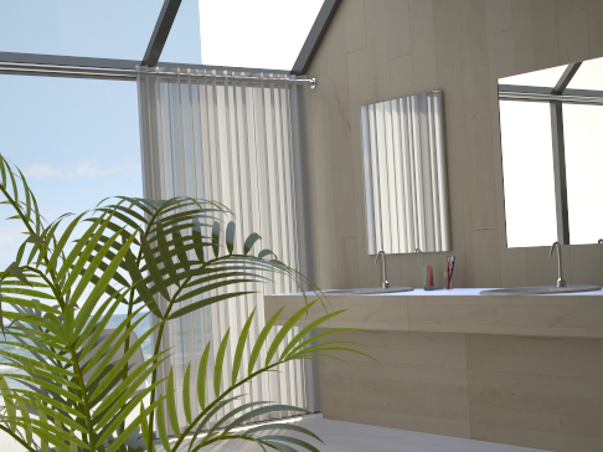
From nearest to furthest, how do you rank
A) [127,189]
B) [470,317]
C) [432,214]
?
1. [470,317]
2. [432,214]
3. [127,189]

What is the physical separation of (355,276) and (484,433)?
4.47 feet

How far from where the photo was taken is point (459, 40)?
5900 mm

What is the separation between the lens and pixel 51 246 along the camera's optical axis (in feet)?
52.8

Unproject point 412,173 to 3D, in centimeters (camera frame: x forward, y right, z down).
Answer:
(617, 62, -29)

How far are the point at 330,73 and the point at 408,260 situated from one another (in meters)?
1.29

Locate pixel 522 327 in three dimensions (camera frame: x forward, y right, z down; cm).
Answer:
(493, 98, 45)

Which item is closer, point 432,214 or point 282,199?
point 432,214

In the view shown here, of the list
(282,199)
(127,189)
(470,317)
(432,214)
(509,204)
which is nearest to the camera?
(470,317)

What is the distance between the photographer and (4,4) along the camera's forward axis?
16.0m

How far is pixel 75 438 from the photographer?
1772 mm

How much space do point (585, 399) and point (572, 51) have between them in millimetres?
1643

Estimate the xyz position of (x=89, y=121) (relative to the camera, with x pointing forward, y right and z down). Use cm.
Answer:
(1637, -318, -157)

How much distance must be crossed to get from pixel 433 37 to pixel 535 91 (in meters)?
0.77

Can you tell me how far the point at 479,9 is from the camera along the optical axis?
5.79 meters

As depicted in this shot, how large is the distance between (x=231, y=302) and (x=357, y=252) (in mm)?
818

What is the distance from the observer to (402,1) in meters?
6.23

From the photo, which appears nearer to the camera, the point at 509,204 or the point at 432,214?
the point at 509,204

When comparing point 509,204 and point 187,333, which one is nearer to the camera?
point 509,204

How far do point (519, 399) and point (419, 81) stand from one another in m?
1.83

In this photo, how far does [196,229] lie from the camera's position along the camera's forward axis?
84.2 inches

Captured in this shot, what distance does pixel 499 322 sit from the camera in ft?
16.5

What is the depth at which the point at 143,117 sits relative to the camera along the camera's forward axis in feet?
20.0
